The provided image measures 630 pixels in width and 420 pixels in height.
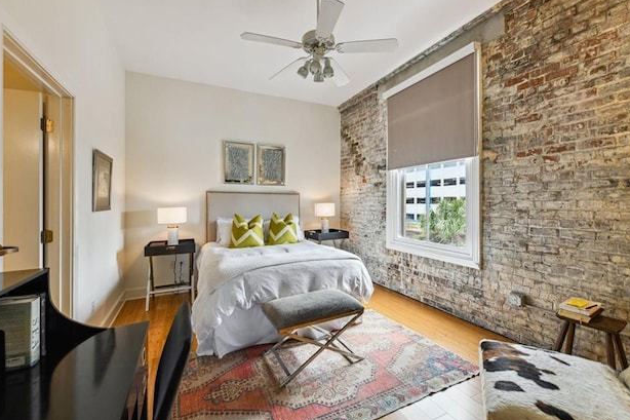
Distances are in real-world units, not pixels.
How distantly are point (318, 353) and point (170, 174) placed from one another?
317 centimetres

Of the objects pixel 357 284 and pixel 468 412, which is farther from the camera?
pixel 357 284

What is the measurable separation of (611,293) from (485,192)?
1.12 m

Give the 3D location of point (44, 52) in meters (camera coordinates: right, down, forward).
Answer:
(-1.52, -0.88, 1.54)

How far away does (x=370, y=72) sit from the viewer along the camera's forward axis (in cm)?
371

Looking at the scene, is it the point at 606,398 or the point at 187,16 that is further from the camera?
the point at 187,16

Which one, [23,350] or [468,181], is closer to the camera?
[23,350]

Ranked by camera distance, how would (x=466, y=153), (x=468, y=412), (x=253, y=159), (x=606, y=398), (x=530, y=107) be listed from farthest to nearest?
1. (x=253, y=159)
2. (x=466, y=153)
3. (x=530, y=107)
4. (x=468, y=412)
5. (x=606, y=398)

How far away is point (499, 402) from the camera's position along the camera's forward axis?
1.19m

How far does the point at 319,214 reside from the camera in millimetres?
4528

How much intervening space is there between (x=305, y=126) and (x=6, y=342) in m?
4.38

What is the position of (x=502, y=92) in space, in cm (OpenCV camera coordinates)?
(170, -106, 249)

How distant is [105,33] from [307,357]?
357 cm

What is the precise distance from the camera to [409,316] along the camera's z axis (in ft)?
9.94

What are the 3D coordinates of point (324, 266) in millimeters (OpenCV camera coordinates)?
(91, 529, 2582)

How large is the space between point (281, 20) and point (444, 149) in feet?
6.93

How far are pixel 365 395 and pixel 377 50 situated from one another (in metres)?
2.63

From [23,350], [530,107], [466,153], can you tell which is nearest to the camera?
[23,350]

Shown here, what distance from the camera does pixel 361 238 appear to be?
4514mm

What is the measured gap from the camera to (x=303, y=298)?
210cm

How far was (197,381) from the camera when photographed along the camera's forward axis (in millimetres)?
1935

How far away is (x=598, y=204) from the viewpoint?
1.92m

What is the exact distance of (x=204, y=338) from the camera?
7.31ft
